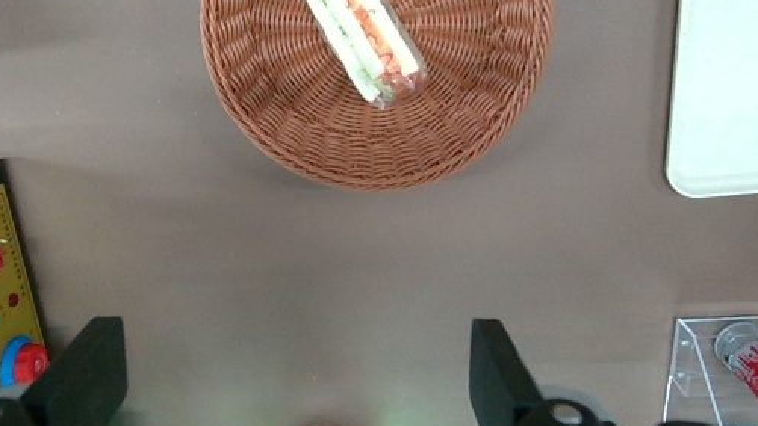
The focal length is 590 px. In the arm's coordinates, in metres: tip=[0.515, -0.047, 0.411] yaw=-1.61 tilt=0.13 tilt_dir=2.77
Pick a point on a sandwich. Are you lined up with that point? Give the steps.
Sandwich: pixel (359, 23)
Going straight down, the gripper lands at: (347, 75)
Error right in the image ~ 0.012 m
Error up in the image ~ 0.055 m
Image right, in the arm's axes = (cos(yaw), sin(yaw)) = (cos(-1.61), sin(-1.61)) = (-0.039, -0.999)
Image up, in the arm's axes = (-sin(yaw), cos(yaw)) = (0.999, -0.039)
Move = error right * image right + error up * image up = 0.012 * (-0.039, -0.999) + 0.055 * (0.999, -0.039) = (0.054, -0.014) m
New position = tip + move = (0.515, -0.047) + (0.054, -0.014) = (0.569, -0.061) m
Length of the move = sqrt(0.054**2 + (-0.014)**2) = 0.056 m
Lined up (within 0.02 m)? 0.056 >= 0.02, so no
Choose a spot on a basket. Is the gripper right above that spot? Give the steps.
Basket: pixel (477, 94)
Going straight down, the gripper lands at: (347, 75)
Error right in the image ~ 0.119 m
Error up in the image ~ -0.018 m
Image right, in the arm's axes = (cos(yaw), sin(yaw)) = (cos(-1.61), sin(-1.61)) = (-0.039, -0.999)
Image up, in the arm's axes = (-sin(yaw), cos(yaw)) = (0.999, -0.039)
Move = error right * image right + error up * image up = 0.119 * (-0.039, -0.999) + (-0.018) * (0.999, -0.039) = (-0.023, -0.118) m
New position = tip + move = (0.515, -0.047) + (-0.023, -0.118) = (0.492, -0.165) m
Length of the move = sqrt((-0.023)**2 + (-0.118)**2) = 0.120 m
Lined up (within 0.02 m)? 0.120 >= 0.02, so no
